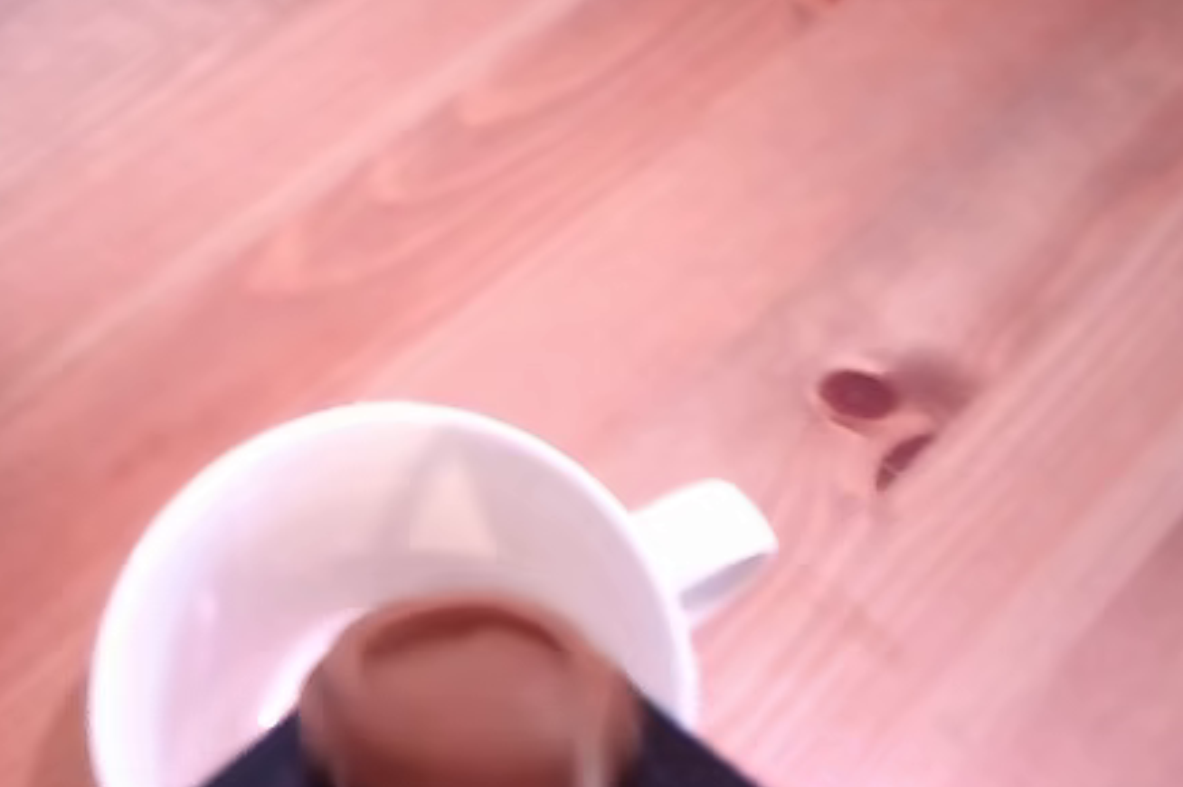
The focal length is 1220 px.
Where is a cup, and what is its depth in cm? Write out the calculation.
Position in the image: (359, 508)
Opposite edges: (95, 654), (758, 514)
Size in pixels = sqrt((758 - 95)^2 + (654 - 514)^2) = 678 px
Real size: about 10.1 cm
Distance = focal length * real size / size in pixels = 1220 * 10.1 / 678 = 18.2 cm
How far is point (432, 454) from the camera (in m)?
0.182
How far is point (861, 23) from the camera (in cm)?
31.2
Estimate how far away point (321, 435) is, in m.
0.178
